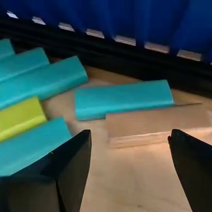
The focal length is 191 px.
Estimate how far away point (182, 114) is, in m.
0.134
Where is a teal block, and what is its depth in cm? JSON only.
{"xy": [122, 99], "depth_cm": 14.3}
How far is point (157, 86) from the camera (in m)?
0.148
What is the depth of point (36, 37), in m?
0.178
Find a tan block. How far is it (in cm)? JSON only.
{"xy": [158, 128], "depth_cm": 13.0}
